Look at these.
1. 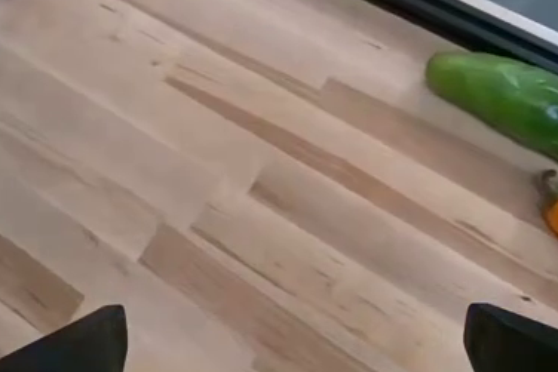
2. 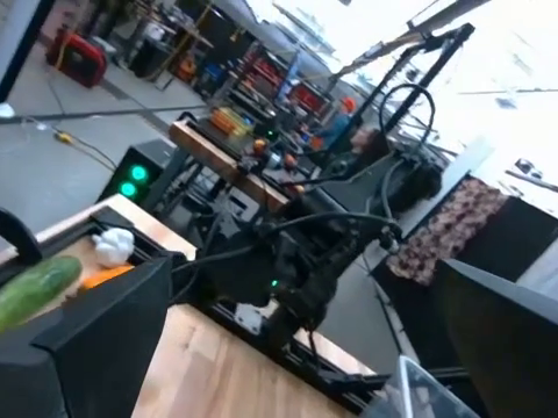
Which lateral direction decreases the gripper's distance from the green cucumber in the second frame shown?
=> left
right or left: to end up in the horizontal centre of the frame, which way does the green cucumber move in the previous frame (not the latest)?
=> left
